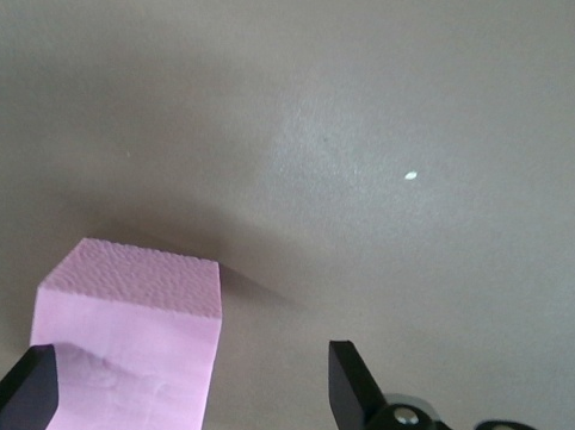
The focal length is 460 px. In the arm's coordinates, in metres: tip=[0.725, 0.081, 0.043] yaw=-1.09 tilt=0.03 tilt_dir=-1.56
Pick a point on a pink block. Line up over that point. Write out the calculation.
Pink block: at (129, 315)
Going straight down, the gripper lands at: (193, 350)
Offset right in the image ≈ -0.020 m
Offset up in the image ≈ 0.020 m
Image right, in the arm's axes = (cos(yaw), sin(yaw)) = (cos(-1.09), sin(-1.09)) = (0.462, -0.887)
Image up, in the arm's axes = (-sin(yaw), cos(yaw)) = (0.887, 0.462)
Move = offset right × image right + offset up × image up = -0.020 × (0.462, -0.887) + 0.020 × (0.887, 0.462) = (0.009, 0.027) m
Target = tip + move = (0.725, 0.081) + (0.009, 0.027) = (0.734, 0.108) m
Length of the move = √(0.009² + 0.027²) = 0.028 m
Lined up before moving (within 0.02 m)? 0.028 ≥ 0.02, so no
